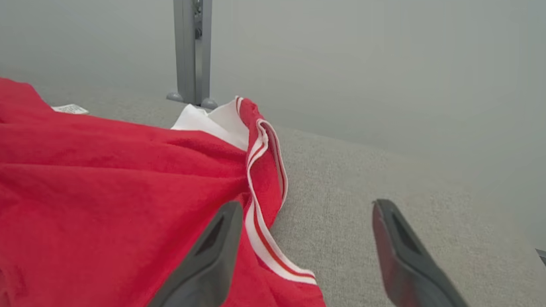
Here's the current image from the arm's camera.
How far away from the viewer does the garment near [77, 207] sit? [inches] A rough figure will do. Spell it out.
nine inches
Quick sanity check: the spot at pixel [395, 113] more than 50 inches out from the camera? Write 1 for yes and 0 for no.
0
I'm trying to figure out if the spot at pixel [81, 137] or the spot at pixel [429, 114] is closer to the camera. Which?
the spot at pixel [81, 137]
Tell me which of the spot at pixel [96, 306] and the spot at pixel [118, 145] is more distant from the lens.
the spot at pixel [118, 145]
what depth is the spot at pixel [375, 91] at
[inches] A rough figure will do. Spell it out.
twenty-six inches
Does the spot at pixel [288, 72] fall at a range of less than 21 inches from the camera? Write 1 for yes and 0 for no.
0
